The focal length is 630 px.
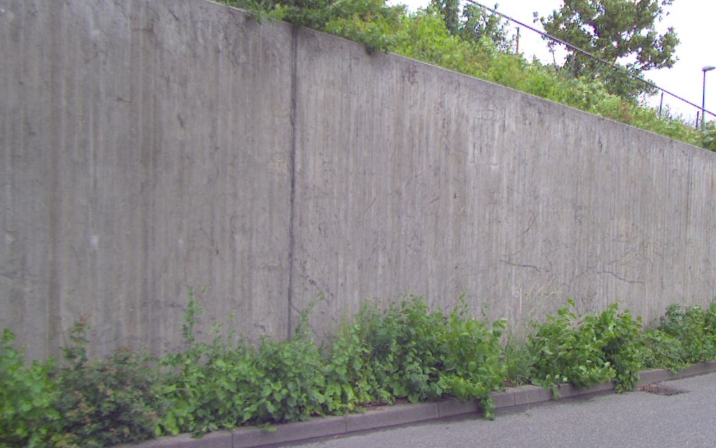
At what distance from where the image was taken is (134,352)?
563cm

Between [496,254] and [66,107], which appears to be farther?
[496,254]

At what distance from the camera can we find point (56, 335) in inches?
215

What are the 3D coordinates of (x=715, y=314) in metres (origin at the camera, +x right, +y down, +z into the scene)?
(5.46, 1.33, 9.41)

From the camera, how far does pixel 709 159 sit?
11.5 m

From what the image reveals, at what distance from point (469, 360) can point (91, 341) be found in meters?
3.55

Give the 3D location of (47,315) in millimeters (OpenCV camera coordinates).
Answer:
(-2689, 761, 5523)

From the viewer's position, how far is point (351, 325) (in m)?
5.54

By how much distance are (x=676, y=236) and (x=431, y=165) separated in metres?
5.70

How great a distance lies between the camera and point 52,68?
5.54 meters

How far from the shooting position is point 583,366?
716cm

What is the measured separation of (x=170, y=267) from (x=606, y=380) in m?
4.99

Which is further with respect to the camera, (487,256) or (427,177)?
(487,256)

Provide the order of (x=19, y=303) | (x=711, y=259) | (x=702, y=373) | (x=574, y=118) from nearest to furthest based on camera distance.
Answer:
(x=19, y=303)
(x=702, y=373)
(x=574, y=118)
(x=711, y=259)

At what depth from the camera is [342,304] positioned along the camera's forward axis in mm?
6265

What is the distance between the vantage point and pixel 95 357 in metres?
5.66

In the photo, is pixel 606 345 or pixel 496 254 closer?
pixel 606 345

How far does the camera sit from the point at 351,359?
18.6ft

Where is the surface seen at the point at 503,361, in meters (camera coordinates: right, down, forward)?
(1.50, 1.35, 6.38)

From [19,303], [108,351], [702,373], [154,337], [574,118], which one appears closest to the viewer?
[108,351]

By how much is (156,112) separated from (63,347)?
2.25 metres

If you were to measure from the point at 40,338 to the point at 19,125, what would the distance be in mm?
1736

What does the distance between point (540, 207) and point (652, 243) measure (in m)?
2.92
